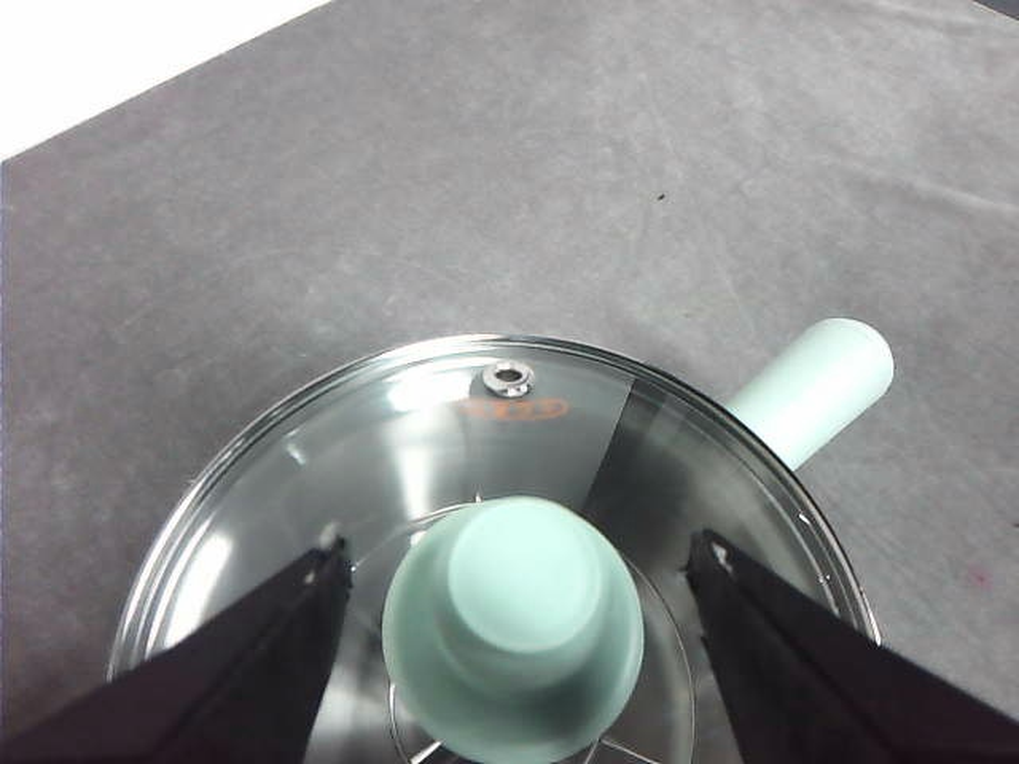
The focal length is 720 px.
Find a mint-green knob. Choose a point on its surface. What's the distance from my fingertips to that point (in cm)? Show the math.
Where the fingertips would meet: pixel (527, 556), depth: about 12.3 cm
Mint-green knob: pixel (515, 629), depth: about 11.5 cm
Ahead = object depth - fingertip depth = 11.5 - 12.3 = -0.8 cm
Right of the fingertips: about -0.2 cm
Down from the fingertips: about 0.9 cm
Total distance = sqrt(ahead^2 + right^2 + down^2) = sqrt((-0.8)^2 + (-0.2)^2 + 0.9^2) = 1.2 cm
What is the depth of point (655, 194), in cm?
44.1
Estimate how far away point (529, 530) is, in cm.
12.3
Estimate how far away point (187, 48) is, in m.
0.464
